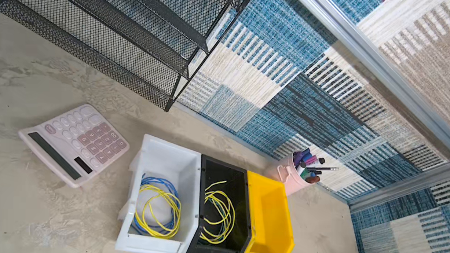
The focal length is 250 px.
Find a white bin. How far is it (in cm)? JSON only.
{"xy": [164, 160], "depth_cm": 50.2}
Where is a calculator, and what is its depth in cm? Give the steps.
Position in the image: (76, 143)
Edges: (54, 118), (101, 171)
Span in pixels = sqrt((101 - 54)^2 + (171 - 118)^2) = 71 px
Physical span ≈ 11.8 cm
Depth = focal length * physical span / span in pixels = 250 * 11.8 / 71 = 41.5 cm
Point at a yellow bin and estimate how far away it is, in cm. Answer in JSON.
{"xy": [270, 246], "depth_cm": 58.9}
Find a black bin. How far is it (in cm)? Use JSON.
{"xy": [216, 170], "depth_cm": 54.0}
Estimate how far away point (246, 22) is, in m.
0.52
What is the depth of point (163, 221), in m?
0.47
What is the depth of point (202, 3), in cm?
49.6
